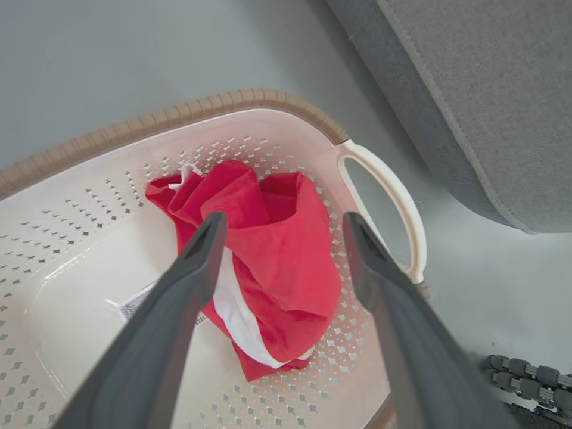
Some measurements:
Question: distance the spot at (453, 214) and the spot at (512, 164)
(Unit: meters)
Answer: My estimate is 0.163 meters.

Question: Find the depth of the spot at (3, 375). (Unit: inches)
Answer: 6.3 inches, roughly.

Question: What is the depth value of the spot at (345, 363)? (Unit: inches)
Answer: Around 8.6 inches.

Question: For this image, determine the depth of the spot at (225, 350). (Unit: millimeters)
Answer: I'd say 258 millimeters.

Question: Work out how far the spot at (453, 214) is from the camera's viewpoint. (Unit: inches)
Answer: 16.7 inches or so.

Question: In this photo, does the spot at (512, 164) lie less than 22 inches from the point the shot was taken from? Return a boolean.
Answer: True

